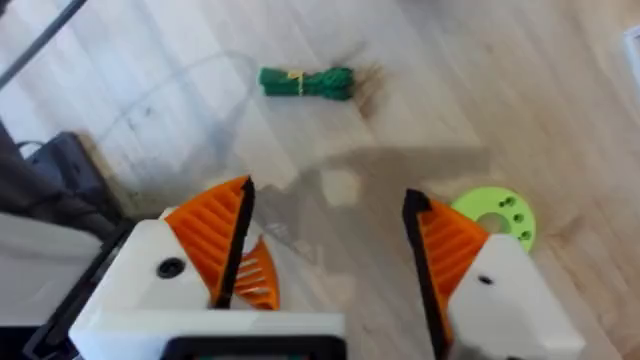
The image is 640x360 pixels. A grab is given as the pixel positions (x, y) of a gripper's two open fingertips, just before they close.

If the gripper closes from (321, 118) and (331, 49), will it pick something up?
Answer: Yes

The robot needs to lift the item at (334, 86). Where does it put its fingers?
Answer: [[307, 106], [308, 63]]

